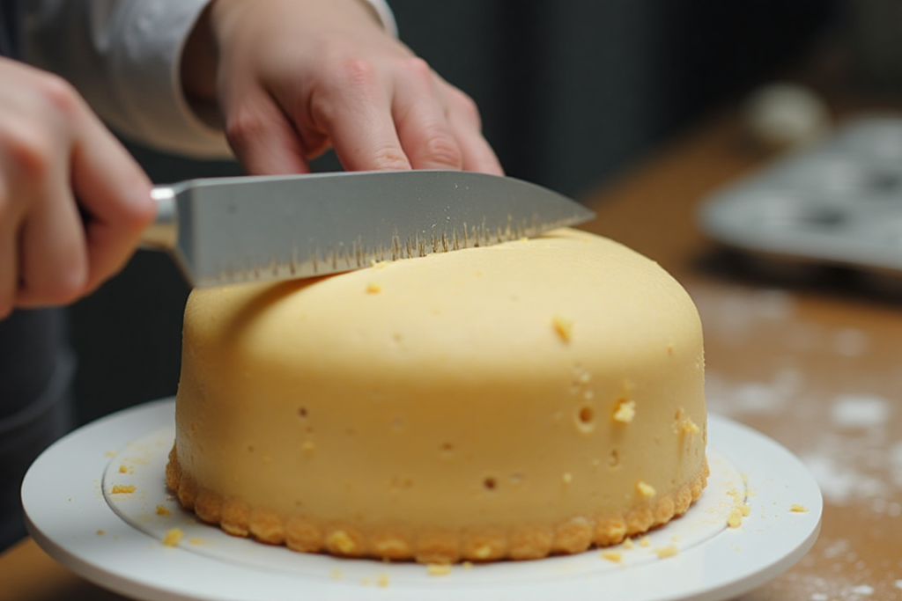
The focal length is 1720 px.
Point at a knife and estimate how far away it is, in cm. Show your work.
Pixel: (340, 221)
Edges: (142, 238), (589, 210)
Span in the image = √((589 - 142)² + (238 - 210)²) = 448 px
True span ≈ 17.8 cm
Depth = focal length · true span / span in the image = 1720 · 17.8 / 448 = 68.3 cm
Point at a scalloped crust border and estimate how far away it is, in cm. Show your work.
Pixel: (427, 539)
Edges: (180, 499), (680, 513)
Span in the image = √((680 - 180)² + (513 - 499)²) = 500 px
True span ≈ 19.3 cm
Depth = focal length · true span / span in the image = 1720 · 19.3 / 500 = 66.4 cm
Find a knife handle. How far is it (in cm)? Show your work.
Pixel: (162, 220)
Edges: (158, 248), (166, 186)
Span in the image = √((166 - 158)² + (248 - 186)²) = 63 px
True span ≈ 2.3 cm
Depth = focal length · true span / span in the image = 1720 · 2.3 / 63 = 62.8 cm
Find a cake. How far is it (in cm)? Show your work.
Pixel: (447, 404)
Edges: (176, 421), (699, 385)
Span in the image = √((699 - 176)² + (421 - 385)²) = 524 px
True span ≈ 20.2 cm
Depth = focal length · true span / span in the image = 1720 · 20.2 / 524 = 66.3 cm
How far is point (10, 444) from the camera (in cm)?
90.1
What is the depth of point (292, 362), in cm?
65.9
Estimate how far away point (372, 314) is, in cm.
65.8
